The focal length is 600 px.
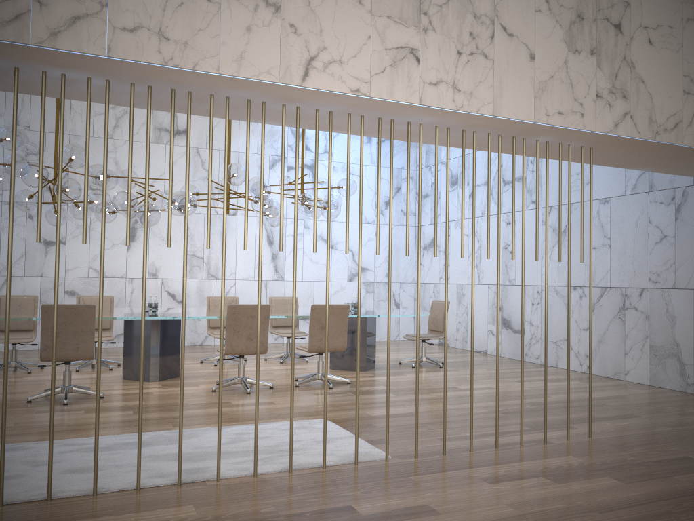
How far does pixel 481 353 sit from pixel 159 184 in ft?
22.0

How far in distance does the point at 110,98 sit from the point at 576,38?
3536 millimetres

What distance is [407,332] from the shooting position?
1317 centimetres

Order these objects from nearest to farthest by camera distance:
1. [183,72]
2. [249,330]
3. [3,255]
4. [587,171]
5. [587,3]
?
[183,72], [587,3], [249,330], [587,171], [3,255]

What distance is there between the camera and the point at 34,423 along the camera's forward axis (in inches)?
204

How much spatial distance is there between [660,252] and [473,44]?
4.74 metres

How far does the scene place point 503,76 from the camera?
4.43m

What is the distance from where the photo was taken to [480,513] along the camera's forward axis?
3.34 meters

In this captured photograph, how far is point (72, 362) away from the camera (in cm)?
836

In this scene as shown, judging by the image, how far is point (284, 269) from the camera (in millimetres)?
12074

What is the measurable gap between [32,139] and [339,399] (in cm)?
748

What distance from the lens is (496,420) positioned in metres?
4.66

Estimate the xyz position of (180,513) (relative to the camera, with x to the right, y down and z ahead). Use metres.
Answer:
(-0.91, 1.37, 3.27)

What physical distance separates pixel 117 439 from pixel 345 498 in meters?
2.07

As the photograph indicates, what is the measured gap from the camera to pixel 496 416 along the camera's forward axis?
4668 millimetres

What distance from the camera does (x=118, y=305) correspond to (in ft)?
35.5

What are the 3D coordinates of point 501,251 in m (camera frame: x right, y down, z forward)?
(2.72, -0.16, 10.54)

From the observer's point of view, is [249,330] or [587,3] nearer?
[587,3]

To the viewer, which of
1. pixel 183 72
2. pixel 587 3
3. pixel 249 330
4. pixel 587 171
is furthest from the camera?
pixel 587 171

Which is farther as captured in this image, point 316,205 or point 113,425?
point 113,425

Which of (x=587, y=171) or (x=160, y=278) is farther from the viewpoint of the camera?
(x=160, y=278)

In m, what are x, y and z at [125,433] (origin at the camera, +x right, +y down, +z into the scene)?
(-1.81, 1.41, 4.92)

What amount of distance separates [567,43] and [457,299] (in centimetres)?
748
